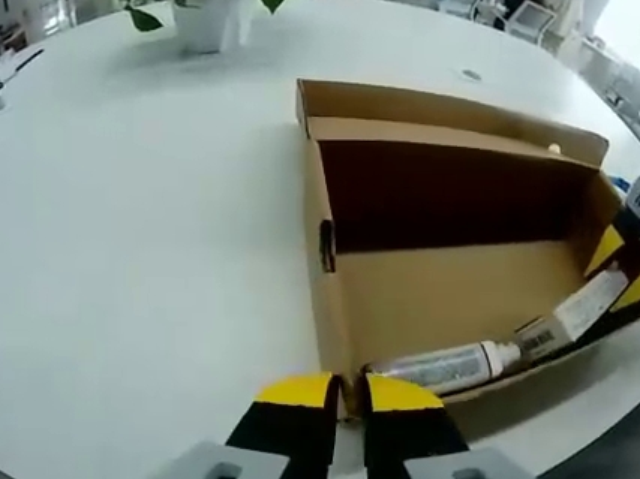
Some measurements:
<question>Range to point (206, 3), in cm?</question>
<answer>about 35.9 centimetres</answer>
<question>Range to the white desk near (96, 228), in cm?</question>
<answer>about 24.1 centimetres</answer>
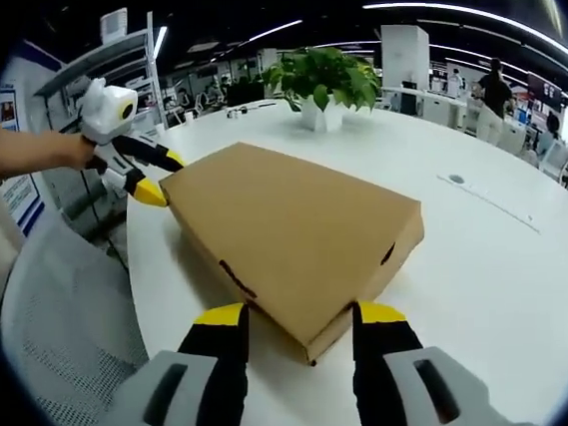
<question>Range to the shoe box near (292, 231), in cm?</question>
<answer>about 15.1 centimetres</answer>
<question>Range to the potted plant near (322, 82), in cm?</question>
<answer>about 51.8 centimetres</answer>
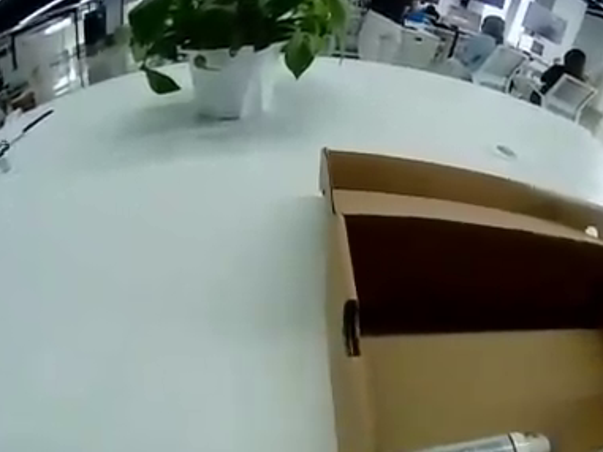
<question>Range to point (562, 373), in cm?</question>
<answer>about 19.4 centimetres</answer>
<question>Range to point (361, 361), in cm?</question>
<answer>about 11.8 centimetres</answer>
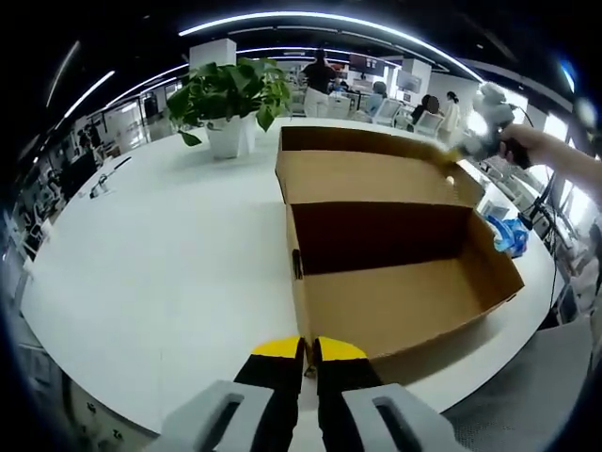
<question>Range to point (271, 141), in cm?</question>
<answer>about 59.2 centimetres</answer>
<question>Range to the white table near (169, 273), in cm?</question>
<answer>about 23.5 centimetres</answer>
